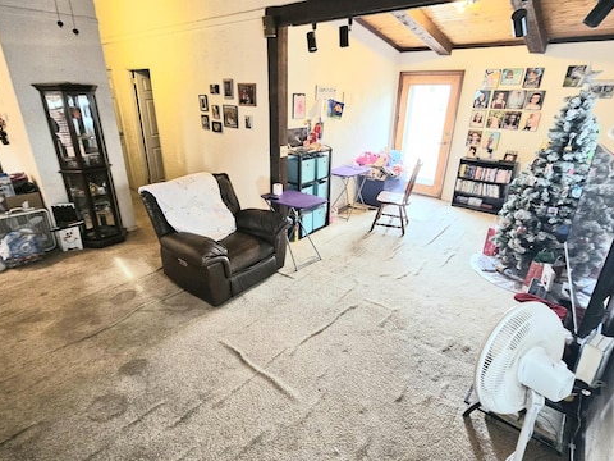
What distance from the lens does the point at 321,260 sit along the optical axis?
360cm

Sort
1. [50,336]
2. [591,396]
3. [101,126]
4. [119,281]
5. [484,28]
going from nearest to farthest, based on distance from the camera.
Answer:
1. [591,396]
2. [50,336]
3. [119,281]
4. [101,126]
5. [484,28]

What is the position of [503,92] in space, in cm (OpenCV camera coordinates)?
(281, -197, 477)

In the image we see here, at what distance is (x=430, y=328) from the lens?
2584 mm

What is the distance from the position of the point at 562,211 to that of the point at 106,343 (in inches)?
157

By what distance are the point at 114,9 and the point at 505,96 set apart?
5769mm

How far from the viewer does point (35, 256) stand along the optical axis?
132 inches

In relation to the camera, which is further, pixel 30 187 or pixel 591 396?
pixel 30 187

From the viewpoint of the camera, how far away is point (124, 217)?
4.08 meters

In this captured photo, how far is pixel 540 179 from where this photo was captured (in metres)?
3.08

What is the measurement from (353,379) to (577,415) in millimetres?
1136

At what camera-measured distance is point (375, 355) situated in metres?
2.30

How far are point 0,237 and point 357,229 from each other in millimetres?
3974

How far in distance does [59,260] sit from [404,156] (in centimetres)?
539

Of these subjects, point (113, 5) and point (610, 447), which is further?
point (113, 5)

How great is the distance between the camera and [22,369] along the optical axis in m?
2.07

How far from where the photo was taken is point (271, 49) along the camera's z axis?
3402 mm

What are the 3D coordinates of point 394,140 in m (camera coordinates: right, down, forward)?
(1.58, -1.63, 5.98)

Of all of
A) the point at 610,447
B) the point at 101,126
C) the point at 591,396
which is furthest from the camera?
the point at 101,126

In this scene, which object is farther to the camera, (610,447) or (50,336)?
(50,336)

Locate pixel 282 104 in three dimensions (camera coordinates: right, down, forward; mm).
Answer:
(-272, -1366, 3556)

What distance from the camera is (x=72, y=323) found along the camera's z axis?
2.49m

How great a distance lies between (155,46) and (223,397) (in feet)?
15.1
